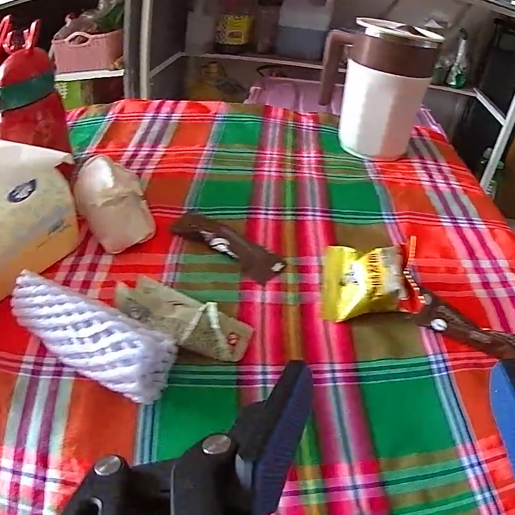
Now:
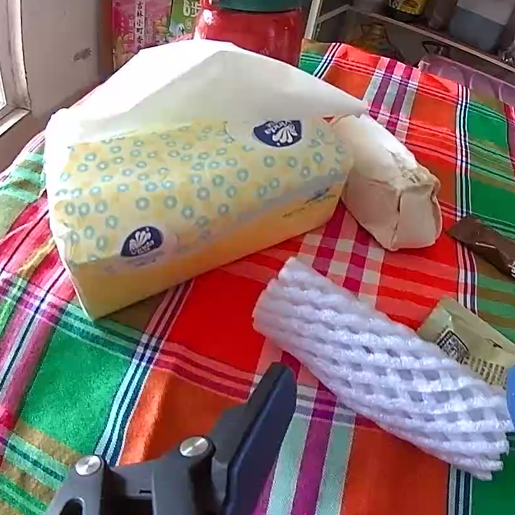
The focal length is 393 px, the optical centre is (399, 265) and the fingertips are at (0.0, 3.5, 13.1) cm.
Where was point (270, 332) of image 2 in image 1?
[22, 322]
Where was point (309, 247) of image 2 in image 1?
[65, 266]
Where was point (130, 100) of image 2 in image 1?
out of view
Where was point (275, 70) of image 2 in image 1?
[12, 153]
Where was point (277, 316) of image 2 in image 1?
[20, 309]
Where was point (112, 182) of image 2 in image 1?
out of view
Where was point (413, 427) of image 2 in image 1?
[85, 364]
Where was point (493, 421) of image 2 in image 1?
[128, 351]
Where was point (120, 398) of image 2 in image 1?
out of view
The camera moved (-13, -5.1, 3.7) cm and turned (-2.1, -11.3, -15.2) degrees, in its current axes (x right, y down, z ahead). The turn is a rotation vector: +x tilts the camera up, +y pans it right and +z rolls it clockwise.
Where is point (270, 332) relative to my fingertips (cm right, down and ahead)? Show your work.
Match in image 1: (22, 322)
Lens distortion: too large to triangulate
Depth by eye ≈ 14.0 cm
Right of the camera ≈ -4.8 cm
Down from the camera ≈ 2.5 cm
Offset = (right, down, depth) − fingertips = (-4.8, 2.5, 14.0) − (0.0, 3.5, 13.1) = (-4.8, -1.0, 0.9) cm
Between the fingers? maybe
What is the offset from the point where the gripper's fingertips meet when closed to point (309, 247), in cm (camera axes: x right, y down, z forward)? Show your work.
Match in image 1: (65, 266)
Lens distortion: too large to triangulate
Depth by eye ≈ 19.4 cm
Right of the camera = (x − centre x) × depth ÷ focal length = (309 − 399) × 19.4 ÷ 393 = -4.4 cm
Down from the camera = (y − centre y) × depth ÷ focal length = (247 − 265) × 19.4 ÷ 393 = -0.9 cm
Offset = (right, down, depth) − fingertips = (-4.4, -0.9, 19.4) − (0.0, 3.5, 13.1) = (-4.4, -4.4, 6.3) cm
Between the fingers? no
